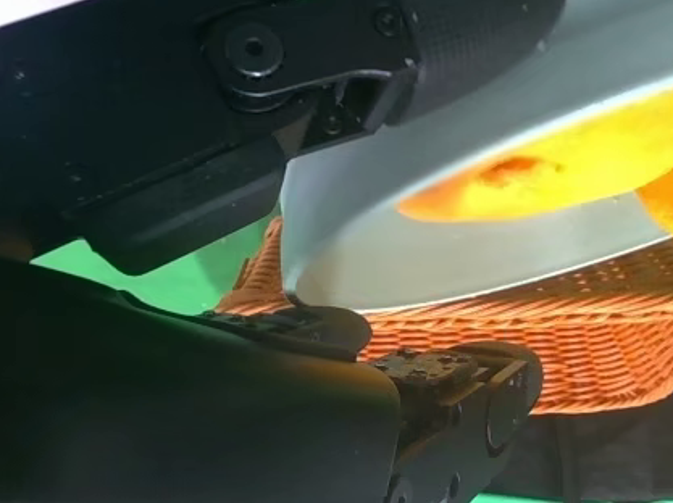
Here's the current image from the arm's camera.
The depth of point (236,5) is 8.1 cm.
The depth of point (242,276) is 32.8 cm.
The depth of point (480,315) is 28.3 cm.
The depth of point (210,50) is 7.7 cm.
The depth of point (250,186) is 8.0 cm.
